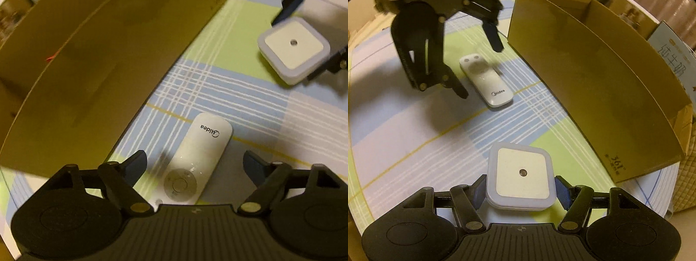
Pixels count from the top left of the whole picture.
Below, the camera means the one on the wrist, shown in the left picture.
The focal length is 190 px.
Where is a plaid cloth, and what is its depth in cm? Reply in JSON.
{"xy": [250, 104], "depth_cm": 19.6}
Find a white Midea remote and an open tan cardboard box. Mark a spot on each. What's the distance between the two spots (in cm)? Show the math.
White Midea remote: at (200, 152), depth ≈ 17.1 cm
Open tan cardboard box: at (111, 61), depth ≈ 14.4 cm
Difference across the image ≈ 11.0 cm
Depth difference = 17.1 - 14.4 = 2.7 cm
Straight-line distance = √(difference across the image² + depth difference²) = √(11.0² + 2.7²) = 11.3 cm
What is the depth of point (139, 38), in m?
0.159
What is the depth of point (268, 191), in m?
0.069
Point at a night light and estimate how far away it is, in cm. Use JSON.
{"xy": [293, 51], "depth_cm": 16.0}
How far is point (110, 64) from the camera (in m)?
0.145
